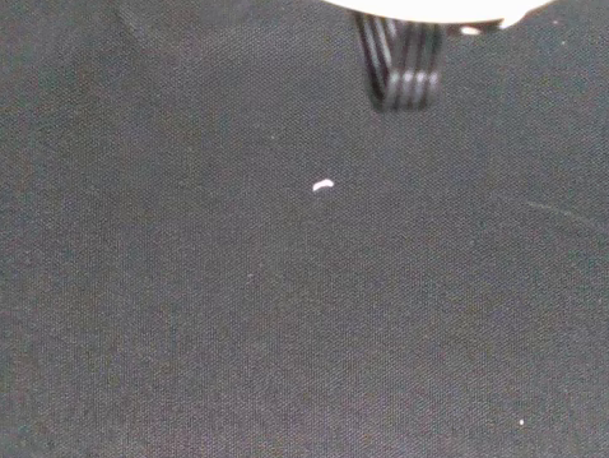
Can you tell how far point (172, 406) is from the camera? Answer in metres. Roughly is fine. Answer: Roughly 0.23 m.
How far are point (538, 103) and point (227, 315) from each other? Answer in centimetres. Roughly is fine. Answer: Roughly 11 cm.
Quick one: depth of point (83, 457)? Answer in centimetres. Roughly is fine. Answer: Roughly 22 cm.
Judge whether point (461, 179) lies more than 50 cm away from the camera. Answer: No.
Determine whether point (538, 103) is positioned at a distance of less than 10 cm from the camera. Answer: No.
